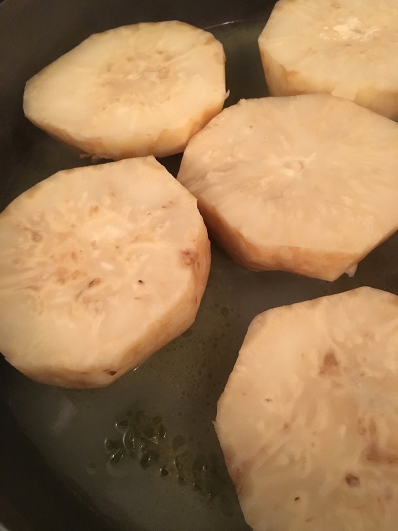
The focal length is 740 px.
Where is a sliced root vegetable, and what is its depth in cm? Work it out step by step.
Location: (131, 90)
Endpoints: (25, 114), (223, 71)
Size in pixels = √((223 − 25)² + (114 − 71)²) = 203 px
Physical size ≈ 9.2 cm
Depth = focal length × physical size ÷ size in pixels = 740 × 9.2 ÷ 203 = 33.5 cm
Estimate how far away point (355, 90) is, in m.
0.329
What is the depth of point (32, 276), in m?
0.289
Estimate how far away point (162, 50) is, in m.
0.354
